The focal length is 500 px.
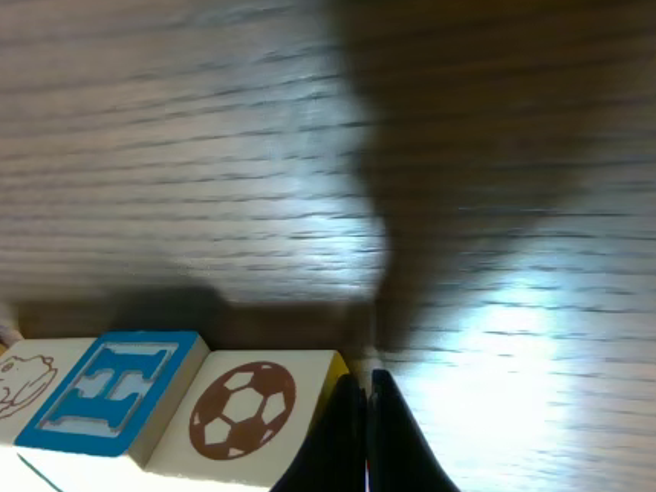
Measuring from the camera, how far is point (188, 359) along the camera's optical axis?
0.344 feet

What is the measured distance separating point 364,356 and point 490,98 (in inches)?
2.28

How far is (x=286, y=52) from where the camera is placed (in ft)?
0.213

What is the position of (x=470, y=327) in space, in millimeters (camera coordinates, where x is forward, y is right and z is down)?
(87, 25, 14)

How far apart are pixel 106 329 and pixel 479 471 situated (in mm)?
94

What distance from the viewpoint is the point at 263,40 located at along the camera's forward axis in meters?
0.065

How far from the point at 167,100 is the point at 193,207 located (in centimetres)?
2.0

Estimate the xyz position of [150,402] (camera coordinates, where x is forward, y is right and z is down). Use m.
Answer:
(0.097, -0.034, 0.030)

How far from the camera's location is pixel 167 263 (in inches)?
3.88

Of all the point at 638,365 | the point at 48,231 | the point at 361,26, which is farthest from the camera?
the point at 48,231

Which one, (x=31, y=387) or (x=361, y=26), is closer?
(x=361, y=26)

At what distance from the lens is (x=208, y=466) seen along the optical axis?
88 mm

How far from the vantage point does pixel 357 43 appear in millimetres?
62

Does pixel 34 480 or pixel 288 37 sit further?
pixel 34 480

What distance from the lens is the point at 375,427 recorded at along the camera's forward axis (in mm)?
74

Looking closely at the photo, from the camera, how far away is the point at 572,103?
2.30 inches

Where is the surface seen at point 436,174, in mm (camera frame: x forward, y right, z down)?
(70, 16, -10)

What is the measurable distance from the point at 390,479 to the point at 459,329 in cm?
3.4

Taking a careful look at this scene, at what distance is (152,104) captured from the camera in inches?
3.01

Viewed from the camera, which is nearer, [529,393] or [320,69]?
[320,69]

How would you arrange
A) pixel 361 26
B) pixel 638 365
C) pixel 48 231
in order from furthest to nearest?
pixel 48 231 > pixel 638 365 > pixel 361 26

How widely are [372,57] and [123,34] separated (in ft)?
0.117

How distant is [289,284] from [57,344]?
6.8cm
